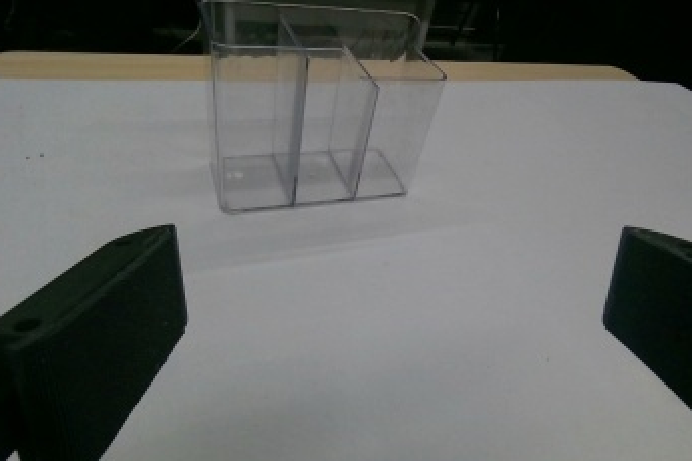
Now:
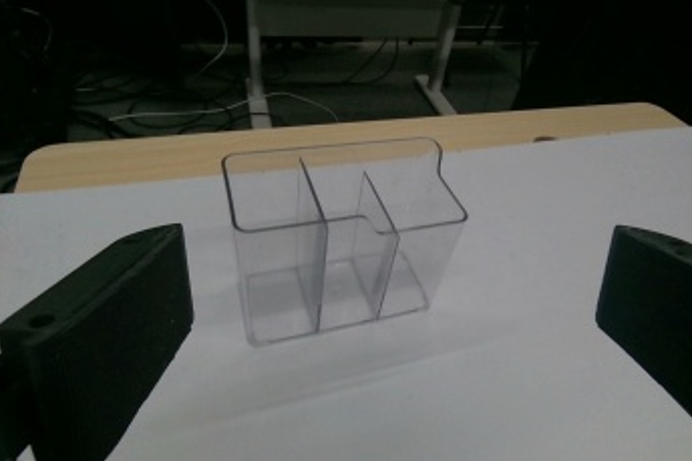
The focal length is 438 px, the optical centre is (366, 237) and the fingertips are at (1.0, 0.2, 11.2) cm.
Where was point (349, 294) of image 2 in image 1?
[325, 179]
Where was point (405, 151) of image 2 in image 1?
[383, 23]
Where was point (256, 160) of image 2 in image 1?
[231, 9]
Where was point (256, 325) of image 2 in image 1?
[230, 196]
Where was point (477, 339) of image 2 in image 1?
[453, 225]
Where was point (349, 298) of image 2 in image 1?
[325, 182]
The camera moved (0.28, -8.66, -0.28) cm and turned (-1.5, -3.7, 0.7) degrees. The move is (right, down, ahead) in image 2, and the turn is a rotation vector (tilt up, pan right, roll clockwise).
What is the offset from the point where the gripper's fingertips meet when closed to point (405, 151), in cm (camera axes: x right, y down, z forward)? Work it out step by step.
Match in image 1: (383, 23)
Lens distortion: small
Corrected for the turn = (383, 23) rotated by (1.5, 3.7, -0.7) degrees = (409, 7)
Disparity in y = 7 - 151 = -144 px
Pixels from centre = 7 - 237 = -230 px
Depth = (focal length * move down - pixels from centre * move ahead) / disparity = (438 * (-8.66) - (-230) * (-0.28)) / (-144) = (-3793.08 - 64.4) / (-144) = -3857.48 / (-144) = 26.8 cm
Right of the camera = (x - centre x) * depth / focal length = (405 - 366) * 26.8 / 438 = 2.4 cm
Down from the camera = (y - centre y) * depth / focal length = (151 - 237) * 26.8 / 438 = -5.3 cm
From the fingertips = (right, down, depth) - fingertips = (2.4, -5.3, 26.8) - (1.0, 0.2, 11.2) = (1.4, -5.5, 15.6) cm
Is that point where the fingertips would close? no
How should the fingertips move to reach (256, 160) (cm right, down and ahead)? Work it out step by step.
Match in image 1: (231, 9)
Lens distortion: small
Corrected for the turn = (231, 9) rotated by (1.5, 3.7, -0.7) degrees = (257, 0)
Disparity in y = 0 - 160 = -160 px
Pixels from centre = 0 - 237 = -237 px
Depth = (focal length * move down - pixels from centre * move ahead) / disparity = (438 * (-8.66) - (-237) * (-0.28)) / (-160) = (-3793.08 - 66.36) / (-160) = -3859.44 / (-160) = 24.1 cm
Right of the camera = (x - centre x) * depth / focal length = (256 - 366) * 24.1 / 438 = -6.1 cm
Down from the camera = (y - centre y) * depth / focal length = (160 - 237) * 24.1 / 438 = -4.2 cm
From the fingertips = (right, down, depth) - fingertips = (-6.1, -4.2, 24.1) - (1.0, 0.2, 11.2) = (-7.1, -4.4, 12.9) cm
Is that point where the fingertips would close? no
